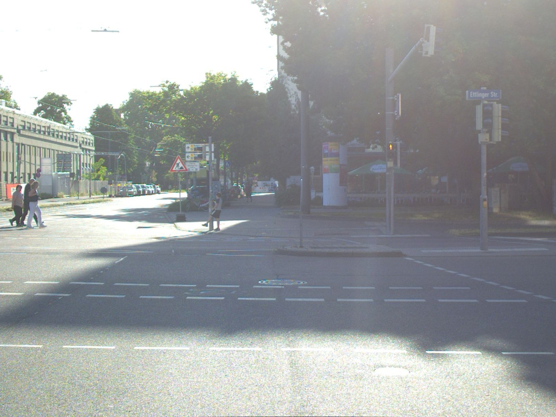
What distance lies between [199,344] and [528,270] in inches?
421

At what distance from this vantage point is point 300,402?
876cm

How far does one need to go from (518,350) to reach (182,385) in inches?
156

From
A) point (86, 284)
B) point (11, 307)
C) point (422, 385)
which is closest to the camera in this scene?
point (422, 385)

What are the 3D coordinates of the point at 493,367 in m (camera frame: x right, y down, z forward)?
(1.94, 1.42, 10.70)

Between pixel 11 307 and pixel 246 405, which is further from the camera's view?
pixel 11 307

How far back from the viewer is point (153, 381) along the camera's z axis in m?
9.68

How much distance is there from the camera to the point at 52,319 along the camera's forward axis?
13702 mm

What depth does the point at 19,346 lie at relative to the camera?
11.5 metres

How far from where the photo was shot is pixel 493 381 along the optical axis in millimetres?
9987

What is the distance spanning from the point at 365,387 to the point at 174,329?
158 inches

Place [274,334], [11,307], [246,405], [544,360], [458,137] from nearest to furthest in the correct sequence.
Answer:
[246,405] < [544,360] < [274,334] < [11,307] < [458,137]

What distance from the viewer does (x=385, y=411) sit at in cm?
848

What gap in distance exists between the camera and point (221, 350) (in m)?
11.5

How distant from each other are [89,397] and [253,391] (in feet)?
4.12

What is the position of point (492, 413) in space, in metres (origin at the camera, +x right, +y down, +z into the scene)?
(1.54, 1.46, 8.54)

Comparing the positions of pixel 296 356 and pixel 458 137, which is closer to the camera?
pixel 296 356

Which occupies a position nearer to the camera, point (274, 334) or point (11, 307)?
point (274, 334)

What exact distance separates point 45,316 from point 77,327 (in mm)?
1117

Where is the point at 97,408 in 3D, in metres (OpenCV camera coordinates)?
(-1.28, 1.41, 8.46)

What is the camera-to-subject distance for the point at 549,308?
15690 millimetres

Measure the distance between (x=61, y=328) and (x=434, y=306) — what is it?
530 cm

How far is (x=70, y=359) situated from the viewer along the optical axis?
1073cm
